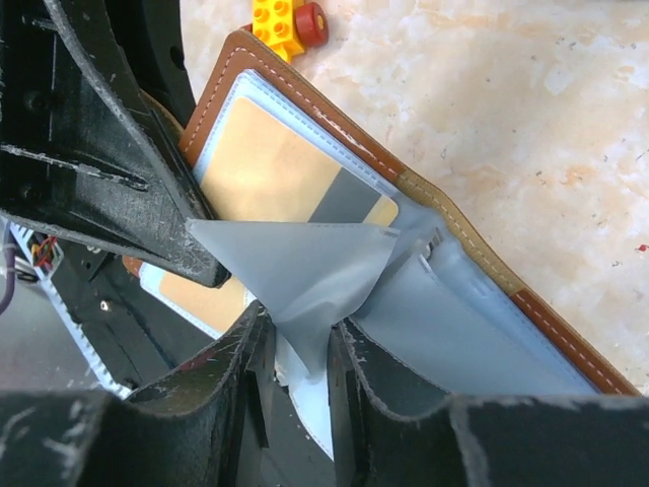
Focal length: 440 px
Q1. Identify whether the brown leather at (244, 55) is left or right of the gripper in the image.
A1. left

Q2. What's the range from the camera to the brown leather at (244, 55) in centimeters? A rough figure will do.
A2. 12 centimetres

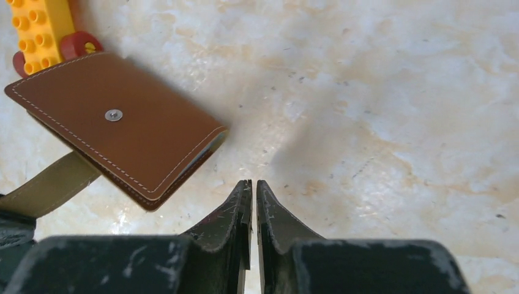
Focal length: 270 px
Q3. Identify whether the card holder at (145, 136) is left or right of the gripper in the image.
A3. left

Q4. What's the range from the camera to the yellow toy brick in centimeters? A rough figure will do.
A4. 18 centimetres

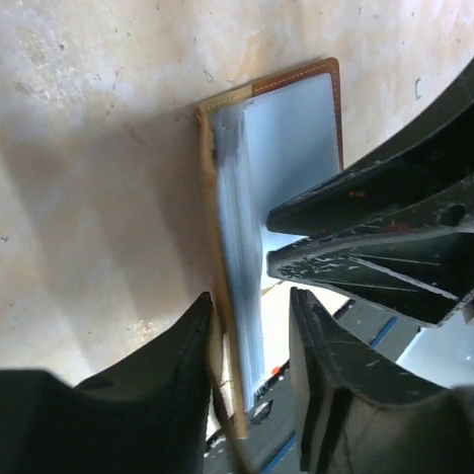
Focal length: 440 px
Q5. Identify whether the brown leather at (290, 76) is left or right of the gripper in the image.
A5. right

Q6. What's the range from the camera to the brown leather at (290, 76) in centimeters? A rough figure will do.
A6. 20 centimetres

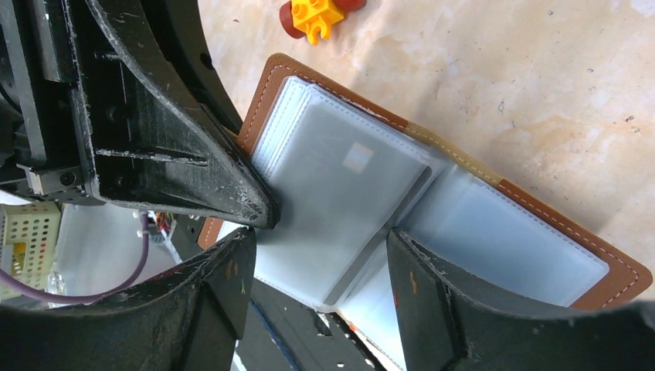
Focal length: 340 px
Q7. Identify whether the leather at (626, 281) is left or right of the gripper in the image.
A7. right

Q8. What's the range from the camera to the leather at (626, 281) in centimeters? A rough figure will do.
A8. 12 centimetres

